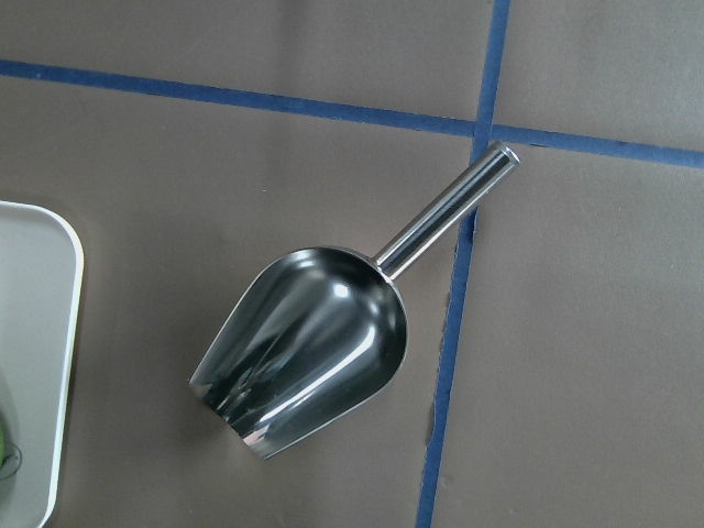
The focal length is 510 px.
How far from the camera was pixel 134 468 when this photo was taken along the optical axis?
34.0cm

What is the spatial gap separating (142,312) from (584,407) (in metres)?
0.297

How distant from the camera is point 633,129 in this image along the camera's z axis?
1.059ft

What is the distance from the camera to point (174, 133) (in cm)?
32.9

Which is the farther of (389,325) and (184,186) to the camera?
(184,186)

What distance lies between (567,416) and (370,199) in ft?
0.628

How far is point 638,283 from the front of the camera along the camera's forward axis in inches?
12.90

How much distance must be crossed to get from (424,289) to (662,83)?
20.0 centimetres

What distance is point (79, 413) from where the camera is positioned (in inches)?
13.33

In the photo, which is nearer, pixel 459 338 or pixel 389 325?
pixel 389 325

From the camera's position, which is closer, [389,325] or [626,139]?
[389,325]

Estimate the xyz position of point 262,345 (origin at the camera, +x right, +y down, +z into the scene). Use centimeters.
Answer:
(-5.5, 5.0, 30.6)

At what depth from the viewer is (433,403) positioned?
0.334m

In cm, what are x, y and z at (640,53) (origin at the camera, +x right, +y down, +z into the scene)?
(18.2, -13.2, 32.0)

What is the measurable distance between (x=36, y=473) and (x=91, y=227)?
0.551 feet

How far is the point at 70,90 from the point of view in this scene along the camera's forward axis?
329mm

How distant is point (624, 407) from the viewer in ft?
1.089

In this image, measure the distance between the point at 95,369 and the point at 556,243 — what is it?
0.313 metres

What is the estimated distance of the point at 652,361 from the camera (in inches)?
13.00

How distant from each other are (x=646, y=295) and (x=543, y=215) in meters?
0.084

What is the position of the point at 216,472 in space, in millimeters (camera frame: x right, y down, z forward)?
(-92, 140, 339)
